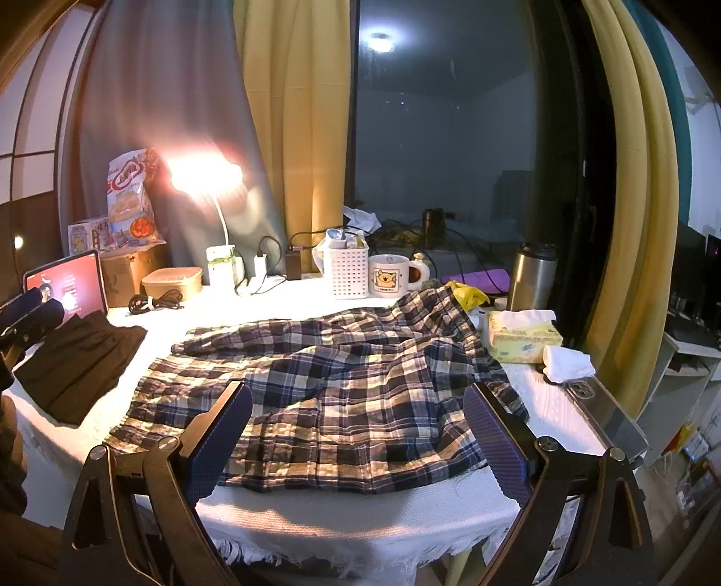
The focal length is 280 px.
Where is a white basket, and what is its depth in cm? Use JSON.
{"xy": [344, 265], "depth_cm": 58.8}
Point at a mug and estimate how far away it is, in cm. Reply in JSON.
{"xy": [391, 273], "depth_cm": 60.5}
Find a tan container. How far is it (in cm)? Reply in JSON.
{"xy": [186, 279], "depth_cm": 57.6}
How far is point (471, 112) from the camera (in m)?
0.690
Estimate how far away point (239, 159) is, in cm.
49.8
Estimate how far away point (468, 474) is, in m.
0.218
